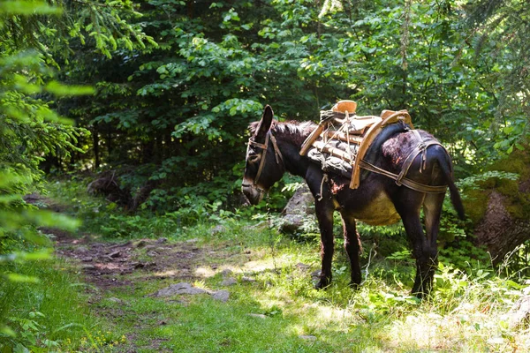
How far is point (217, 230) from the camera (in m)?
10.188
